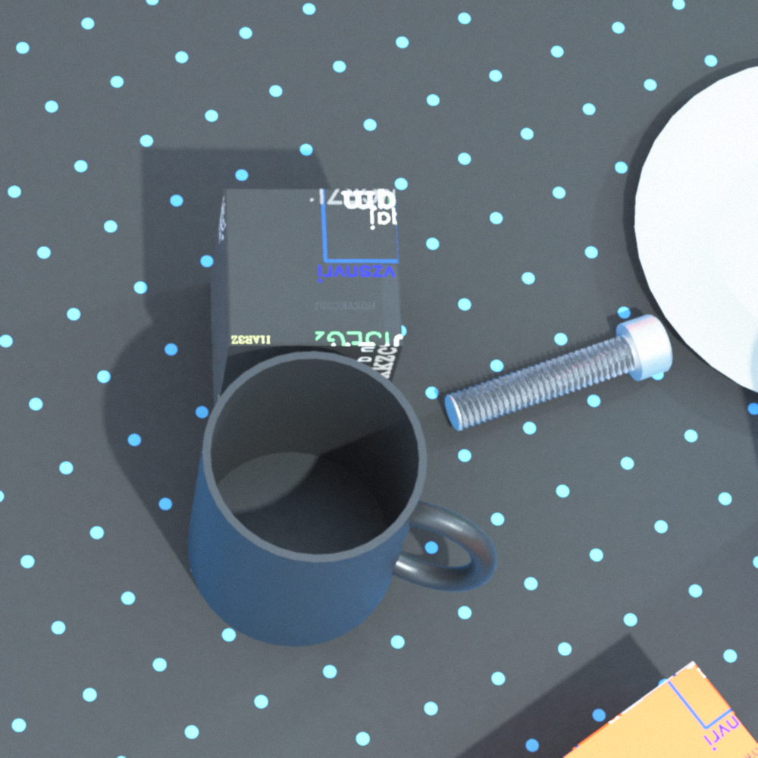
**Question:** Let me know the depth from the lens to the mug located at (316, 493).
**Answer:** 1.32 meters

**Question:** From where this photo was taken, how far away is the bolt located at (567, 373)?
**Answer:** 1.34 meters

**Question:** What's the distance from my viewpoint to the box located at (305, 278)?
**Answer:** 1.26 meters

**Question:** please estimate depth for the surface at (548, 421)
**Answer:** 1.35 meters

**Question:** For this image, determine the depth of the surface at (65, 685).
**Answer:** 1.29 meters

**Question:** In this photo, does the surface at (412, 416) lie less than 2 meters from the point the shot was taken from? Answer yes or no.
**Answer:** yes

